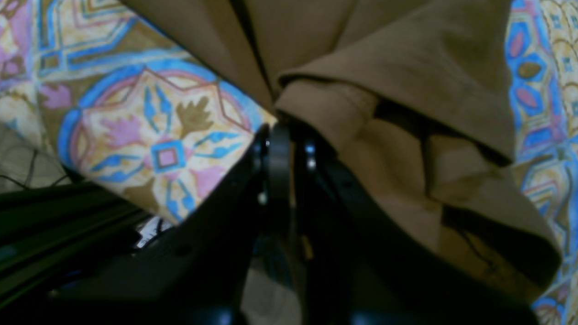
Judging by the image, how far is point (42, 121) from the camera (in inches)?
4.73

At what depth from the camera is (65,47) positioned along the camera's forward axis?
12.1cm

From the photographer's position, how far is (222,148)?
12.8 cm

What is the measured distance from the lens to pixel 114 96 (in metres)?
0.123

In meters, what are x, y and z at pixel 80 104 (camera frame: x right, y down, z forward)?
(-0.102, -0.029, 0.121)

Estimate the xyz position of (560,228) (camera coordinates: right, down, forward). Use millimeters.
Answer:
(161, 39, 146)

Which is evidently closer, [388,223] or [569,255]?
[388,223]

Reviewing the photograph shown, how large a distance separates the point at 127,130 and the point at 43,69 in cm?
4.9

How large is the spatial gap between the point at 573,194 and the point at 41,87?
292 millimetres

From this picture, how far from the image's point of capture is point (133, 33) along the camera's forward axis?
123mm

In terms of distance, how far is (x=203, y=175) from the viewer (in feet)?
0.421

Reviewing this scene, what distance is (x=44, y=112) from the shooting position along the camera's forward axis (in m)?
0.120

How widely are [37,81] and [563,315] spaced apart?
32.9cm

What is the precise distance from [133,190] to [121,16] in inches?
3.43

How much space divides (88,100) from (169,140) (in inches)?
1.69

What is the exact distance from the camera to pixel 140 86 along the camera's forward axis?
0.125 metres

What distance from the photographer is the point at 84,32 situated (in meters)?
0.122

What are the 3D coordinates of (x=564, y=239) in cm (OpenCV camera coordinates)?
(16.4, 4.6, 14.7)

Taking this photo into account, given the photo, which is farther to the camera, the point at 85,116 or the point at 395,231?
the point at 85,116

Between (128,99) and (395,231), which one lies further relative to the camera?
(128,99)

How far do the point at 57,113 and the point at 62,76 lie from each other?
0.060 ft
